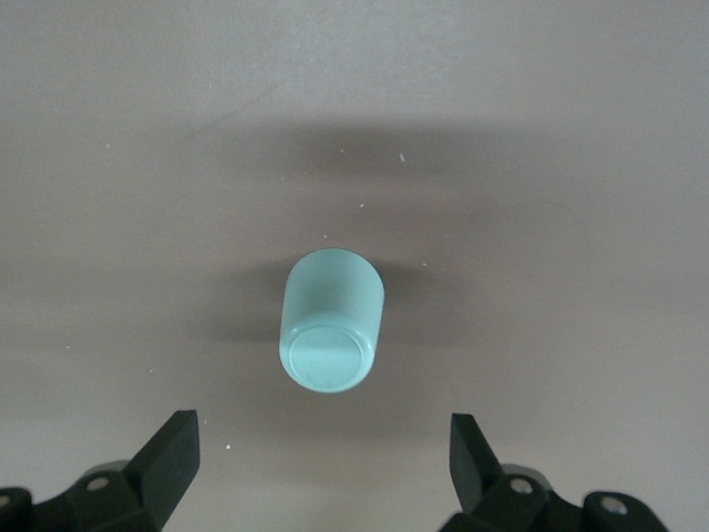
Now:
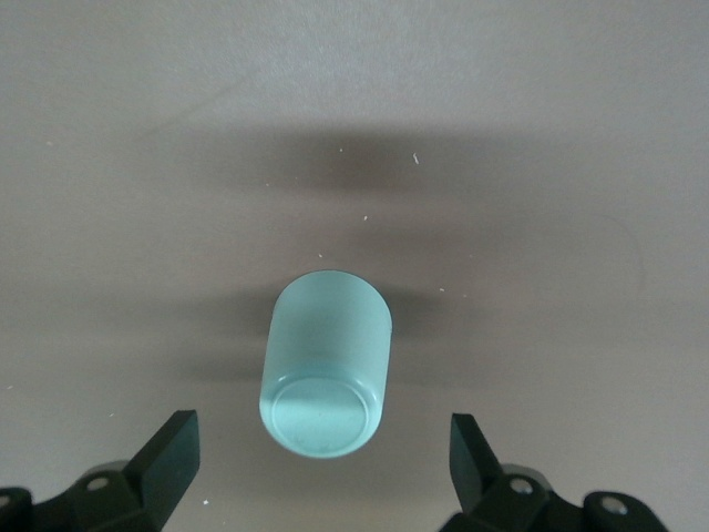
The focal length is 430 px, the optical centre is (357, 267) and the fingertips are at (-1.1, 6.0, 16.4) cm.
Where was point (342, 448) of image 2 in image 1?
[343, 383]
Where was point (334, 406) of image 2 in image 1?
[337, 349]
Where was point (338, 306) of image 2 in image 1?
[340, 274]
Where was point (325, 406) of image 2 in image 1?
[330, 349]
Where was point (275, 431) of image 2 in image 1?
[291, 370]
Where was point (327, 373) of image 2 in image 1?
[331, 323]
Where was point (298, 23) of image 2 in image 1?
[308, 51]
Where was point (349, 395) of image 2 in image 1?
[348, 340]
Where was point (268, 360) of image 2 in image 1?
[284, 317]
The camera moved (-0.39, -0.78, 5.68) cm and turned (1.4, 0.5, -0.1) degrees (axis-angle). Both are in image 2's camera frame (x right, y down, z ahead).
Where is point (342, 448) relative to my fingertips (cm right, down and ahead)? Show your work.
In image 1: (343, 383)
Lens distortion: small
With the camera's turn undone = (343, 383) rotated by (-1.4, -0.5, 0.1) degrees = (339, 394)
Shift in y = 394 - 448 = -54 px
Pixels from centre = 394 - 267 = 127 px
Depth = (focal length * move down - pixels from centre * move ahead) / shift = (430 * (-0.78) - 127 * 5.68) / (-54) = (-335.4 - 721.36) / (-54) = -1056.76 / (-54) = 19.6 cm
Right of the camera = (x - centre x) * depth / focal length = (342 - 357) * 19.6 / 430 = -0.7 cm
Down from the camera = (y - centre y) * depth / focal length = (448 - 267) * 19.6 / 430 = 8.3 cm
Offset = (right, down, depth) - fingertips = (-0.7, 8.3, 19.6) - (-1.1, 6.0, 16.4) = (0.4, 2.3, 3.2) cm
Between the fingers? no
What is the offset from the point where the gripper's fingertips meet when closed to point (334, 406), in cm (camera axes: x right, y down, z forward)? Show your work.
In image 1: (337, 349)
Lens distortion: small
With the camera's turn undone = (337, 349) rotated by (-1.4, -0.5, 0.1) degrees = (333, 360)
Shift in y = 360 - 406 = -46 px
Pixels from centre = 360 - 267 = 93 px
Depth = (focal length * move down - pixels from centre * move ahead) / shift = (430 * (-0.78) - 93 * 5.68) / (-46) = (-335.4 - 528.24) / (-46) = -863.64 / (-46) = 18.8 cm
Right of the camera = (x - centre x) * depth / focal length = (334 - 357) * 18.8 / 430 = -1.0 cm
Down from the camera = (y - centre y) * depth / focal length = (406 - 267) * 18.8 / 430 = 6.1 cm
Offset = (right, down, depth) - fingertips = (-1.0, 6.1, 18.8) - (-1.1, 6.0, 16.4) = (0.1, 0.1, 2.4) cm
Between the fingers? no
